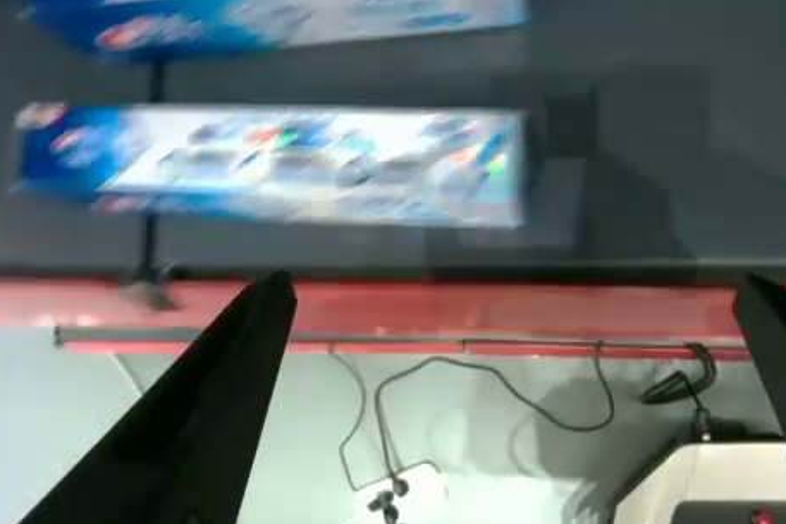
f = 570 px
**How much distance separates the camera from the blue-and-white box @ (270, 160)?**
Its depth is about 215 mm.

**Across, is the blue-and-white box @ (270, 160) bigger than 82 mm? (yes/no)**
No

